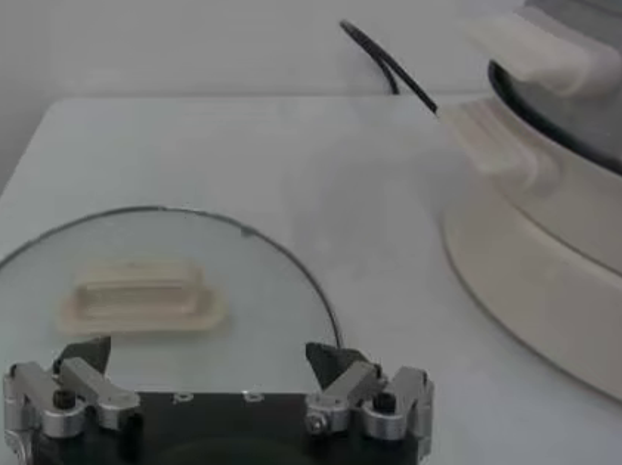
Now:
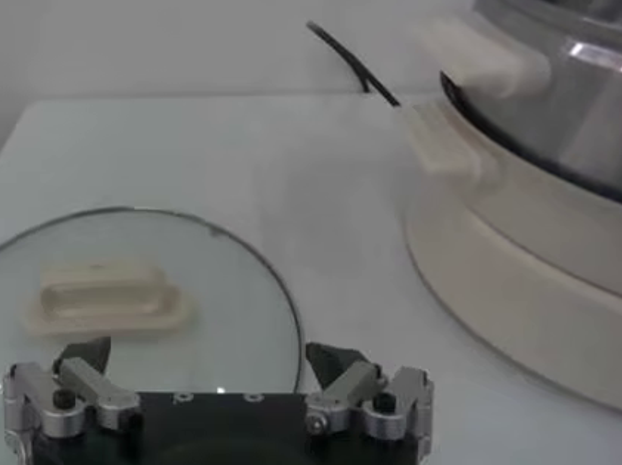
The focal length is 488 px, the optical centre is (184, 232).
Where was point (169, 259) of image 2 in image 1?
[201, 259]
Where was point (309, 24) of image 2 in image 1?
[342, 23]
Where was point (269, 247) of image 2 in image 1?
[303, 249]
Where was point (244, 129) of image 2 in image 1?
[273, 130]
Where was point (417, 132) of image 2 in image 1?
[465, 130]
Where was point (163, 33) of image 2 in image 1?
[191, 32]
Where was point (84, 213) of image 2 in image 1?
[113, 212]
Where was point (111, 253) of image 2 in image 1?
[142, 252]
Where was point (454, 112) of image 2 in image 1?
[506, 111]
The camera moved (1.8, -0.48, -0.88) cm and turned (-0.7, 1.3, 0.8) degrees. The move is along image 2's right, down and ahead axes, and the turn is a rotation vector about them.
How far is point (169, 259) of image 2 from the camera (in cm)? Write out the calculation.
In image 1: (201, 259)
Lens distortion: small
Without the rotation = (201, 259) rotated by (0.7, -1.3, -0.8) degrees = (190, 253)
Disparity in x = 190 - 169 = 21 px
Pixels from centre = 190 - 184 = 6 px
Depth = (focal length · move right - pixels from centre · move ahead) / disparity = (488 · 1.8 - 6 · (-0.88)) / 21 = (878.4 - (-5.28)) / 21 = 883.68 / 21 = 42.1 cm
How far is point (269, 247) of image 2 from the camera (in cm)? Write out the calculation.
In image 1: (303, 249)
Lens distortion: small
Without the rotation = (303, 249) rotated by (0.7, -1.3, -0.8) degrees = (291, 241)
Disparity in x = 291 - 269 = 22 px
Pixels from centre = 291 - 184 = 107 px
Depth = (focal length · move right - pixels from centre · move ahead) / disparity = (488 · 1.8 - 107 · (-0.88)) / 22 = (878.4 - (-94.16)) / 22 = 972.56 / 22 = 44.2 cm
